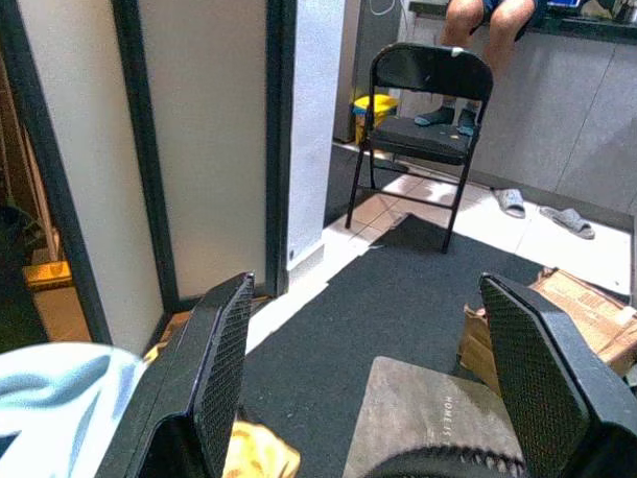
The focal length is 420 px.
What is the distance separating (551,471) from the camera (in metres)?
0.079

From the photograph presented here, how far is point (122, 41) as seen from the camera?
0.807 metres

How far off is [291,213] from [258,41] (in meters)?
0.461

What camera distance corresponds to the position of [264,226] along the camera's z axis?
1167 millimetres

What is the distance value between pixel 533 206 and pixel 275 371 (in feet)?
4.650

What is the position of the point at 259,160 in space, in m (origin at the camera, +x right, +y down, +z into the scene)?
(-0.146, -0.195, 1.054)

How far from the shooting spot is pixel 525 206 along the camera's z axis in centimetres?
186.8

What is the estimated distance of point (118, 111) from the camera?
83.9 cm

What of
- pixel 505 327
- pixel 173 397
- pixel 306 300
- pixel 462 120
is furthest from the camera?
pixel 462 120

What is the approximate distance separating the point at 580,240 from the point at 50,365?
184.5 cm

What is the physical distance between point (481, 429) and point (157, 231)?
0.886 meters

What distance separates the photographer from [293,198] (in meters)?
1.171

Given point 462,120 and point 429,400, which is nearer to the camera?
point 429,400

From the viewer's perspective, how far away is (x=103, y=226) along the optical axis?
855 mm

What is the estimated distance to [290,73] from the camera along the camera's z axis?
965 millimetres

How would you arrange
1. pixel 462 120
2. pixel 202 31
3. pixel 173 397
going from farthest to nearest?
1. pixel 462 120
2. pixel 202 31
3. pixel 173 397

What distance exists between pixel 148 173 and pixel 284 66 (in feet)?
1.271

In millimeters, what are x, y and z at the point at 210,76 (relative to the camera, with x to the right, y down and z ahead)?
(-233, -349, 908)

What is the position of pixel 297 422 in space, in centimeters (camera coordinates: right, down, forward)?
(-4.8, 41.3, 95.8)

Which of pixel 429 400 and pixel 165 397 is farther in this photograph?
pixel 429 400

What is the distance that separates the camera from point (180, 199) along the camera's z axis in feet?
3.344

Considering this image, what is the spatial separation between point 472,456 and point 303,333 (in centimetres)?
87.7

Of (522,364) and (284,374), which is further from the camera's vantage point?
(284,374)
